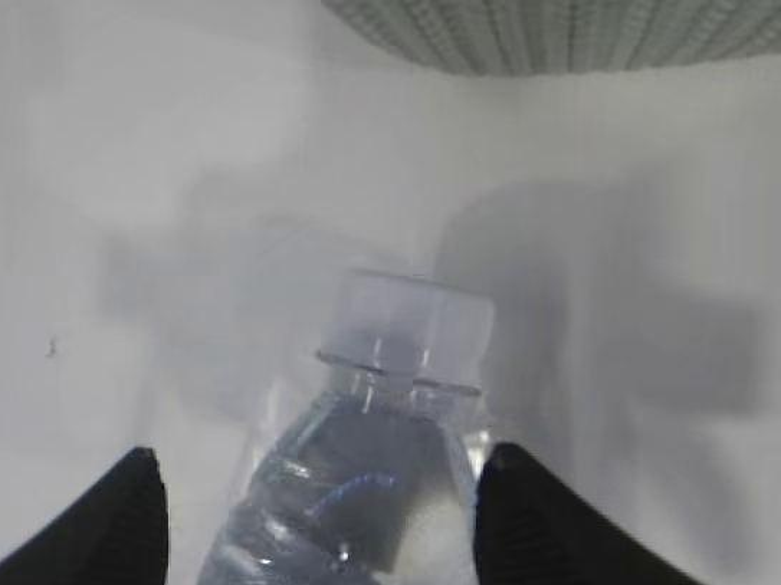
With a dark bar growing down from the image's top, would the white cap at (414,329) stay uncovered longer than the bottle at (380,538)?
Options: yes | no
Answer: no
When handing tools across in bottom-to-top image order, which of the bottle at (380,538) or the white cap at (414,329) passes over first?
Options: the white cap | the bottle
Answer: the bottle
